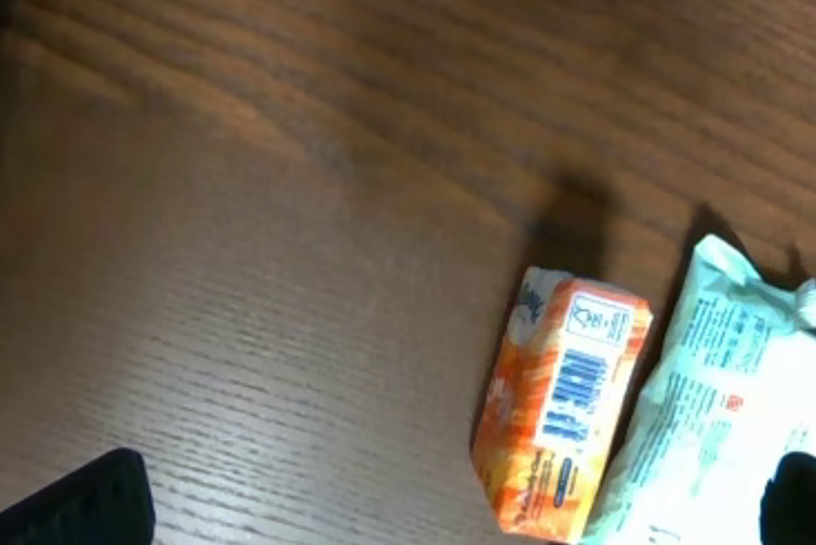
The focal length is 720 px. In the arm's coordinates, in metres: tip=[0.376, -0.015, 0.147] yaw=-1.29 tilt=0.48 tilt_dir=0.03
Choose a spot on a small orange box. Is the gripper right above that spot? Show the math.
Small orange box: pixel (576, 325)
Where the gripper would land: (392, 336)
Gap right in the image ≈ 0.050 m
Gap up in the image ≈ 0.010 m
Image right, in the arm's axes = (cos(yaw), sin(yaw)) = (cos(-1.29), sin(-1.29)) = (0.277, -0.961)
Image up, in the arm's axes = (-sin(yaw), cos(yaw)) = (0.961, 0.277)
Move = gap right * image right + gap up * image up = 0.050 * (0.277, -0.961) + 0.010 * (0.961, 0.277) = (0.023, -0.045) m
Target = tip + move = (0.376, -0.015) + (0.023, -0.045) = (0.399, -0.060) m
Length of the move = sqrt(0.023^2 + (-0.045)^2) = 0.051 m
Lined up (within 0.02 m)? 0.051 >= 0.02, so no
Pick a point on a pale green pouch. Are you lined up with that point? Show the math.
Pale green pouch: pixel (770, 385)
Where the gripper would land: (392, 336)
Gap right in the image ≈ 0.121 m
Gap up in the image ≈ -0.013 m
Image right, in the arm's axes = (cos(yaw), sin(yaw)) = (cos(-1.29), sin(-1.29)) = (0.277, -0.961)
Image up, in the arm's axes = (-sin(yaw), cos(yaw)) = (0.961, 0.277)
Move = gap right * image right + gap up * image up = 0.121 * (0.277, -0.961) + (-0.013) * (0.961, 0.277) = (0.021, -0.120) m
Target = tip + move = (0.376, -0.015) + (0.021, -0.120) = (0.397, -0.135) m
Length of the move = sqrt(0.021^2 + (-0.120)^2) = 0.122 m
Lined up (within 0.02 m)? 0.122 >= 0.02, so no
